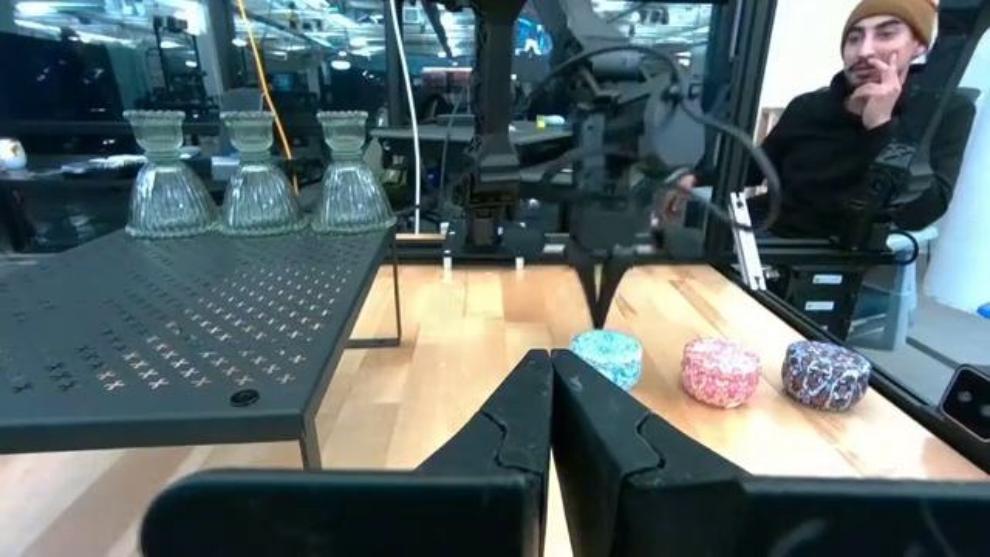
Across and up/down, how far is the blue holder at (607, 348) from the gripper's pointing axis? Move the gripper 82 millimeters to the right and 147 millimeters down.
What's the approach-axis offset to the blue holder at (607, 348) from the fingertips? 294 millimeters.
